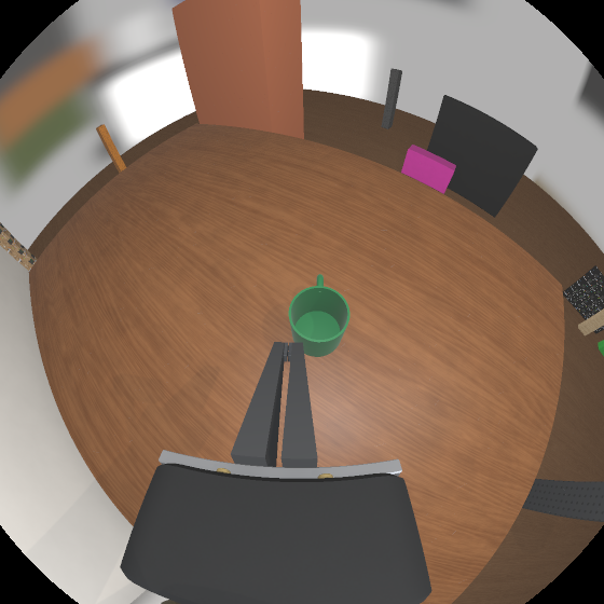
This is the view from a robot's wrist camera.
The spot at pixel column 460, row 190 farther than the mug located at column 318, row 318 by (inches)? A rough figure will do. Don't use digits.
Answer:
Fifty-two inches
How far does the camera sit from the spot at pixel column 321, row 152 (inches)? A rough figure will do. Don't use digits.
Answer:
Twenty-four inches
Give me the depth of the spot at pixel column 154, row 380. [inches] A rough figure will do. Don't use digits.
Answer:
Thirteen inches
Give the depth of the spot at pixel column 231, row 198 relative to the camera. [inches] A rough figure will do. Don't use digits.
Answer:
Twenty-one inches
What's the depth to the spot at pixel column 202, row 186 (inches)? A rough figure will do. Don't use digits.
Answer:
Twenty-two inches
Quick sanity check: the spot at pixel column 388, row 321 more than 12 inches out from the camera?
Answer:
Yes
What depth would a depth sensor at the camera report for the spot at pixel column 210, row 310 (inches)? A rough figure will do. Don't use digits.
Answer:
Fifteen inches
